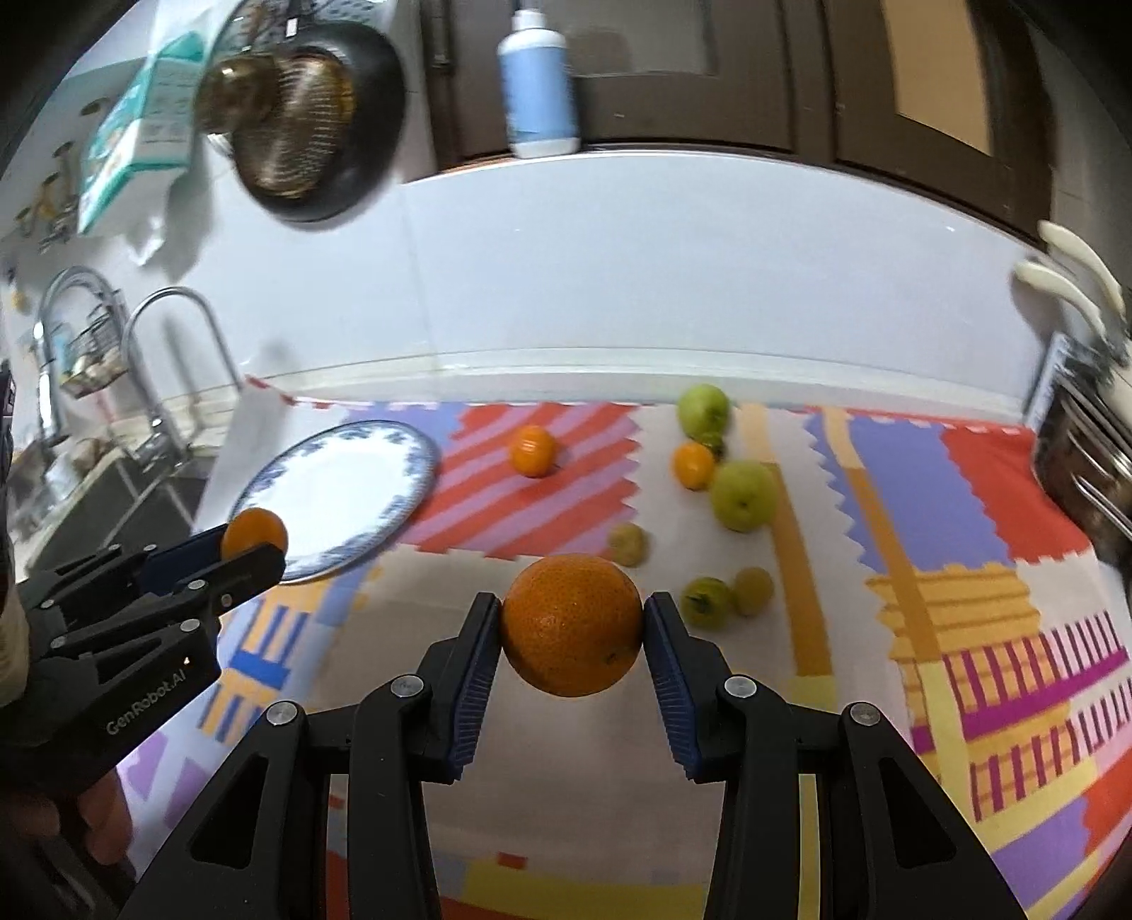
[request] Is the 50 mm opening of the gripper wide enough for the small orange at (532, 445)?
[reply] Yes.
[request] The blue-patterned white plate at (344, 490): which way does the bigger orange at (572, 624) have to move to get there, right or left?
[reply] left
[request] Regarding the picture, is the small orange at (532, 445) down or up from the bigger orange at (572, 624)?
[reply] up
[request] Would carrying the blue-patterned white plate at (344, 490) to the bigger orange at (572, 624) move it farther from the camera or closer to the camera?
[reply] closer
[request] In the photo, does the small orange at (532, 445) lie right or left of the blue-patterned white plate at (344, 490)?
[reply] right
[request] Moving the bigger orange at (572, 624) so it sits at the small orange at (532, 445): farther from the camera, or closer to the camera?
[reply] farther
